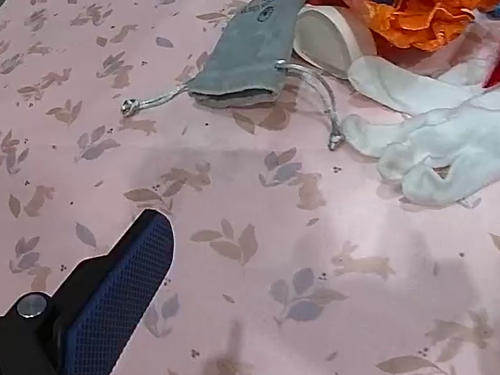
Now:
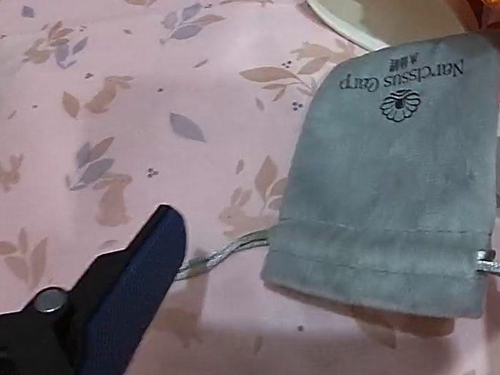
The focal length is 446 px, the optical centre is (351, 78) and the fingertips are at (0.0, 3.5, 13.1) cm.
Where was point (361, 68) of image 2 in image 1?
[252, 2]
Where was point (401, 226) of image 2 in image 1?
[250, 58]
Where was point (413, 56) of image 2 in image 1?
out of view
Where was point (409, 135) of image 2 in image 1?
[265, 25]
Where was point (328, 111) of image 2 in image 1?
[234, 25]
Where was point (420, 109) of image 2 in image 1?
[272, 13]
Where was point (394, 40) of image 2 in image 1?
out of view
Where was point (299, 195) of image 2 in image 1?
[213, 59]
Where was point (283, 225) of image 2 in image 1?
[202, 70]
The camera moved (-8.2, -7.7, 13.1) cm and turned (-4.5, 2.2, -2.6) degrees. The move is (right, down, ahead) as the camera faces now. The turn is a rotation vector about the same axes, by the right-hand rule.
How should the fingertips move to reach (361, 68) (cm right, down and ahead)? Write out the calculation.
Same point in image 1: (252, 2)
Lens distortion: small
Without the rotation = (252, 2) rotated by (4.5, -2.2, 2.6) degrees = (236, -40)
Shift in x = 236 - 361 = -125 px
Pixels from centre = 236 - 351 = -115 px
Depth = (focal length * move right - pixels from centre * move ahead) / shift = (446 * (-8.2) - (-115) * 13.1) / (-125) = (-3657.2 - (-1506.5)) / (-125) = -2150.7 / (-125) = 17.2 cm
Right of the camera = (x - centre x) * depth / focal length = (361 - 351) * 17.2 / 446 = 0.4 cm
Down from the camera = (y - centre y) * depth / focal length = (68 - 78) * 17.2 / 446 = -0.4 cm
Offset = (right, down, depth) - fingertips = (0.4, -0.4, 17.2) - (0.0, 3.5, 13.1) = (0.4, -3.9, 4.1) cm
Between the fingers? no
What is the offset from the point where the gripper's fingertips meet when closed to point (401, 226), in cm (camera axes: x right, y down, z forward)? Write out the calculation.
Same point in image 1: (250, 58)
Lens distortion: small
Without the rotation = (250, 58) rotated by (4.5, -2.2, 2.6) degrees = (233, 17)
Shift in y = 17 - 226 = -209 px
Pixels from centre = 17 - 78 = -61 px
Depth = (focal length * move down - pixels from centre * move ahead) / shift = (446 * (-7.7) - (-61) * 13.1) / (-209) = (-3434.2 - (-799.1)) / (-209) = -2635.1 / (-209) = 12.6 cm
Right of the camera ≈ 1.5 cm
Down from the camera ≈ 4.4 cm
Offset = (right, down, depth) - fingertips = (1.5, 4.4, 12.6) - (0.0, 3.5, 13.1) = (1.5, 0.9, -0.5) cm
Between the fingers? yes
